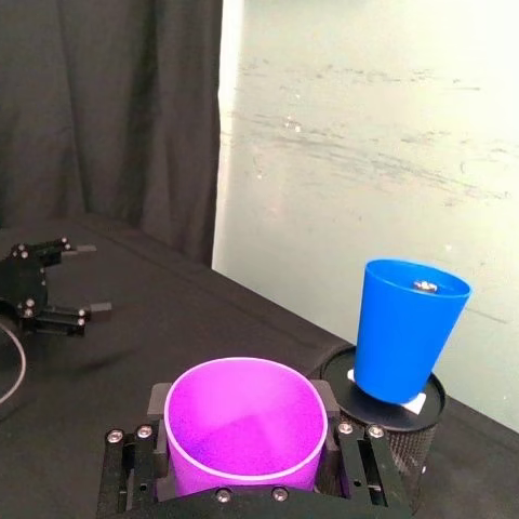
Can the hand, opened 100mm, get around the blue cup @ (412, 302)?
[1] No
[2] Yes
[2]
